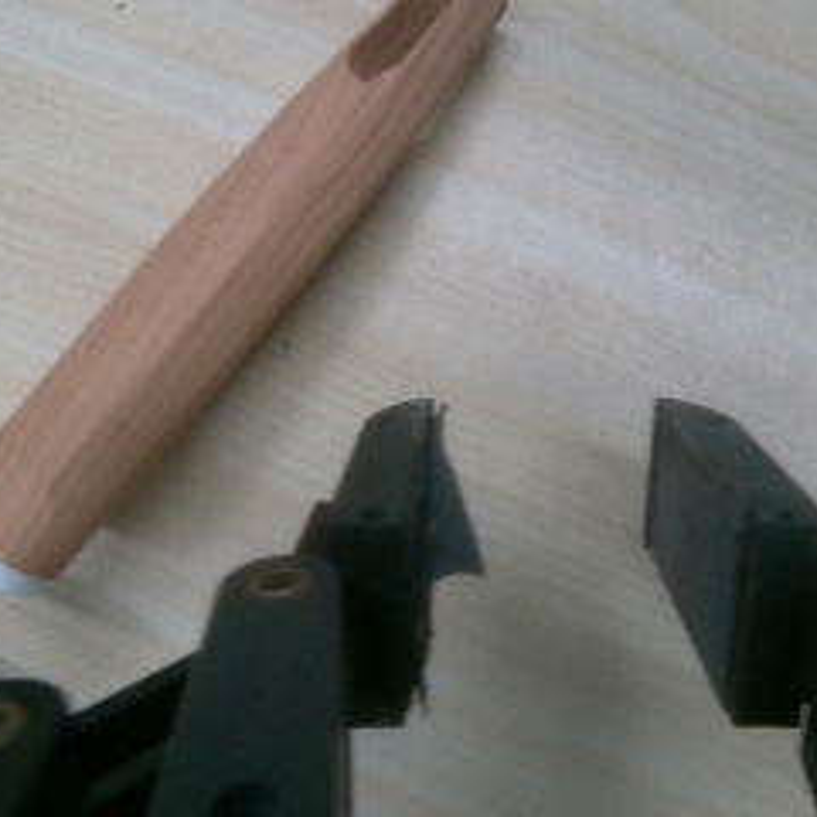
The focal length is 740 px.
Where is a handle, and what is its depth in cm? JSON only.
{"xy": [127, 386], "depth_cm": 12.2}
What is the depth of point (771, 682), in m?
0.074
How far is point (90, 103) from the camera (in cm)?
14.1
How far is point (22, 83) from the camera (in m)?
0.142
